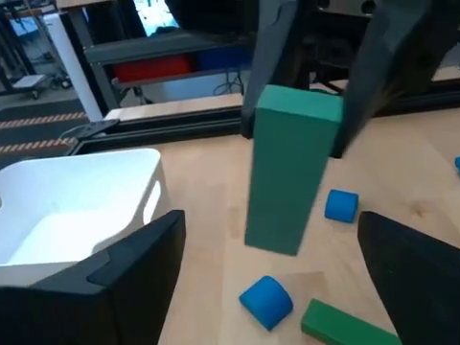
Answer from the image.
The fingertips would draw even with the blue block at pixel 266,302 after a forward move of 0.104m.
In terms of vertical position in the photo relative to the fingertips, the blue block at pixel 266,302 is further down.
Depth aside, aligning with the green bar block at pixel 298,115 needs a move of 0.005m right and 0.041m up.
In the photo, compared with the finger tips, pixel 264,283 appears lower.
